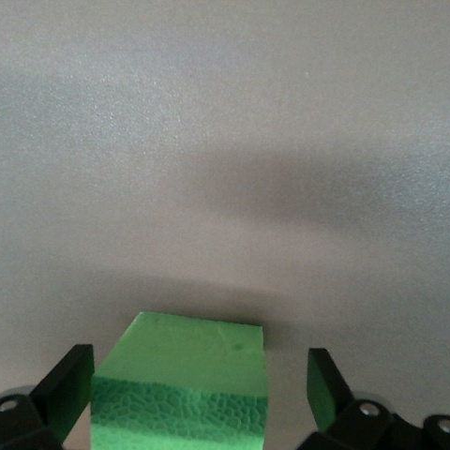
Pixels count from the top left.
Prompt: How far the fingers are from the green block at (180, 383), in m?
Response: About 0.042 m from the green block at (180, 383).

